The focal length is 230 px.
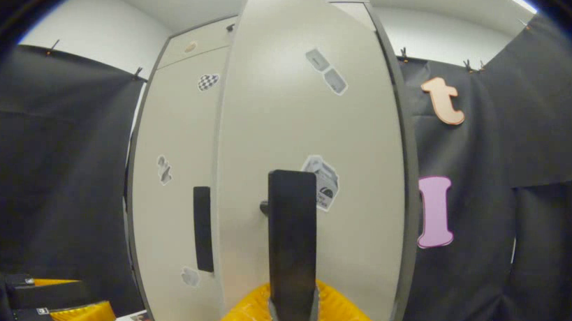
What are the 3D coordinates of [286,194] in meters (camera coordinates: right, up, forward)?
(0.000, -0.020, 0.115)

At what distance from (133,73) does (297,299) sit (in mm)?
1525

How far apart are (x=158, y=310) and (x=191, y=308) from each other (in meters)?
0.097

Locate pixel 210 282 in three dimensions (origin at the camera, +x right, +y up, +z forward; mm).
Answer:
(-114, -196, 267)

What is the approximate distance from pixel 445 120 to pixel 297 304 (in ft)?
3.324

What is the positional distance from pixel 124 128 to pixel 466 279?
1.848m

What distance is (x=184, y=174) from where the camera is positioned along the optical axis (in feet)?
1.000

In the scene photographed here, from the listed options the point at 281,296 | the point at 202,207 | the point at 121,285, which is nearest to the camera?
the point at 281,296

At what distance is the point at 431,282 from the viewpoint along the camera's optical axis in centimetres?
61.1

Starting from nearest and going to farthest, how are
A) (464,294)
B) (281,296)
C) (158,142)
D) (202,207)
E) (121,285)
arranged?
(281,296), (202,207), (158,142), (464,294), (121,285)

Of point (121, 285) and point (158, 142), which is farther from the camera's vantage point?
point (121, 285)

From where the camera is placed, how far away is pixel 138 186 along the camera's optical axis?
0.328 metres

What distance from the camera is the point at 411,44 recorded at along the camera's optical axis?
991 mm

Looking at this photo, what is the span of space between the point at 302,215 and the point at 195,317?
34.1 centimetres

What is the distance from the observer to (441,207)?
0.690 meters

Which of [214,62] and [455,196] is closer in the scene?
[214,62]

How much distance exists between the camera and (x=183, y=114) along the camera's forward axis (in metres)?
0.331

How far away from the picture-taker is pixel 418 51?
960mm

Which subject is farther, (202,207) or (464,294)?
(464,294)

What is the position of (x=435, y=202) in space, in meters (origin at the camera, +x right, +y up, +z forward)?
(0.573, -0.156, 0.705)

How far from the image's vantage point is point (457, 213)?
65.8cm

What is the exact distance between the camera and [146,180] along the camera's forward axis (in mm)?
326

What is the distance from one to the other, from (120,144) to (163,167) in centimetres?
97.6
